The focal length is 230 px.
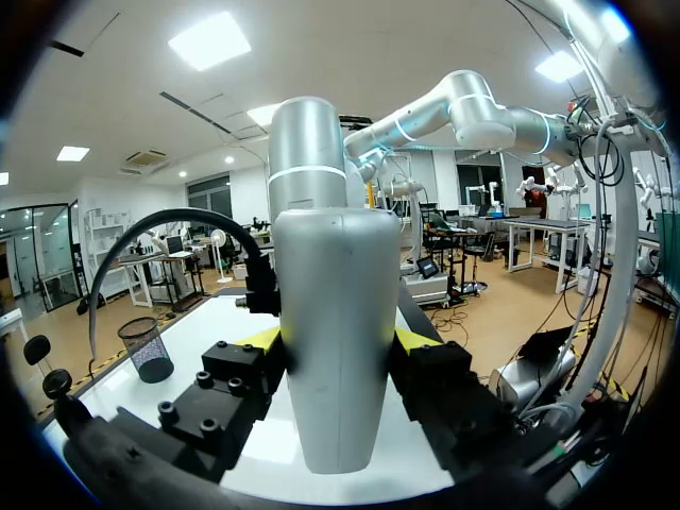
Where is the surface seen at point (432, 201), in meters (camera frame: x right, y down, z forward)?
(2.261, -1.150, 5.048)

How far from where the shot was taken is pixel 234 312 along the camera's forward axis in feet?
1.821

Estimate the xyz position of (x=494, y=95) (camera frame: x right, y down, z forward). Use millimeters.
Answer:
(2290, -2274, 2126)

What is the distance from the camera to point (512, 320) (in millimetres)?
1466

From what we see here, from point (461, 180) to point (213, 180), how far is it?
6590 millimetres

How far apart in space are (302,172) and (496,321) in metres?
2.048

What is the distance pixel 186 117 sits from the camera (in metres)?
2.163

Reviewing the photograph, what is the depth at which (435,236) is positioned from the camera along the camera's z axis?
2315 millimetres

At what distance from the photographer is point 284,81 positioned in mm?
2035

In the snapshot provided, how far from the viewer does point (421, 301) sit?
2.010 m

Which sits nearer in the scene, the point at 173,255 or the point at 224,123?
the point at 173,255

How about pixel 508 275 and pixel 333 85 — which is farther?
pixel 508 275

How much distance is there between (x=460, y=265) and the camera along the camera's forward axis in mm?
2867

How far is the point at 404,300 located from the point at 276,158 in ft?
1.544

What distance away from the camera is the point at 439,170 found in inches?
193.72

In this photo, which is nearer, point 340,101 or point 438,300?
point 438,300

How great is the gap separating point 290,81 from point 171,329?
107.59 inches
